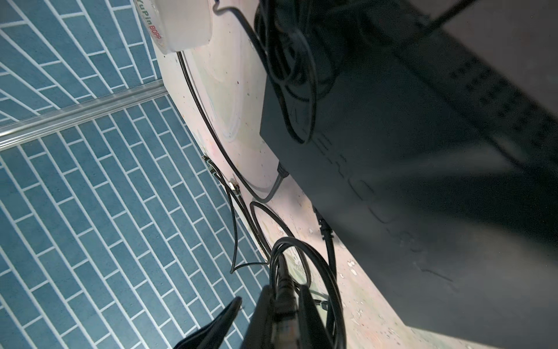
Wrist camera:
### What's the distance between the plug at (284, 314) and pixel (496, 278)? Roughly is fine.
0.07 m

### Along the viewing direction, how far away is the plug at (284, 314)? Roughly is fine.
0.07 m

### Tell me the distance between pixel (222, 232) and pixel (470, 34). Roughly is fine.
0.67 m

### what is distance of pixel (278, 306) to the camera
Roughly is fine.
0.08 m

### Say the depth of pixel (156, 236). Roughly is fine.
0.58 m

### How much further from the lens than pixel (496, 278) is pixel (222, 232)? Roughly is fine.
0.58 m

